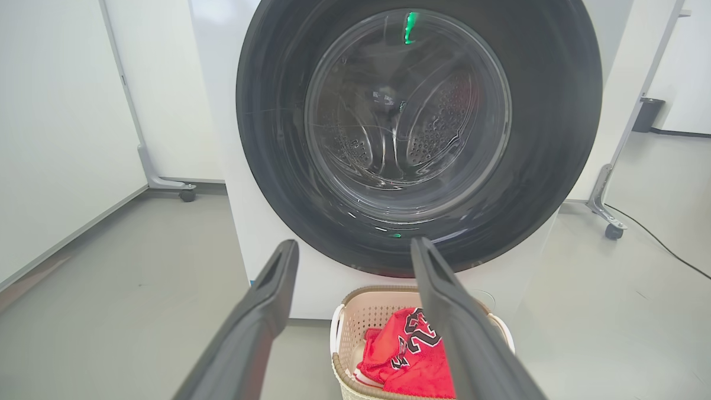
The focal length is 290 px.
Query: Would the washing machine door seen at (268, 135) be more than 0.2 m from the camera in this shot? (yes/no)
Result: yes
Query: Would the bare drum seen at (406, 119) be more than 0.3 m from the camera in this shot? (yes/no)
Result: yes
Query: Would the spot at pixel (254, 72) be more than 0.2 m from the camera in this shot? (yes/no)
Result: yes
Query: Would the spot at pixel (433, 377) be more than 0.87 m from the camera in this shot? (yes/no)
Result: no
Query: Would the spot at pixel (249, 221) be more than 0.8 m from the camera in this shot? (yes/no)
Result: no
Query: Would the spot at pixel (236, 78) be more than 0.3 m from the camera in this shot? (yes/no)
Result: yes
